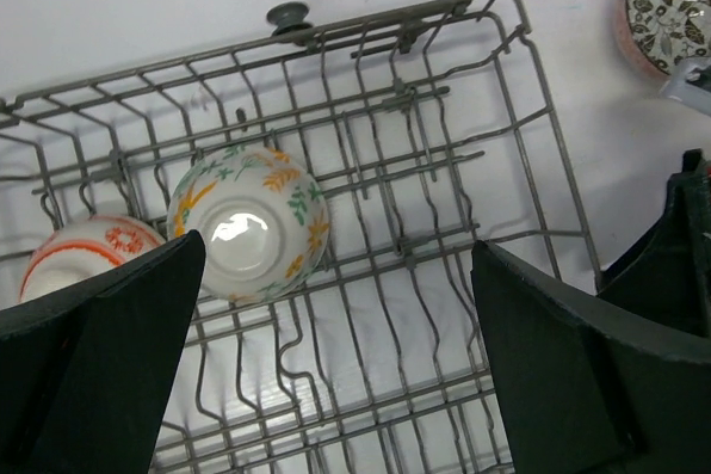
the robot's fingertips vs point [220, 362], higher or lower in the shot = higher
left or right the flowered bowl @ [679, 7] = right
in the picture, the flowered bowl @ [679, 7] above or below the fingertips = above
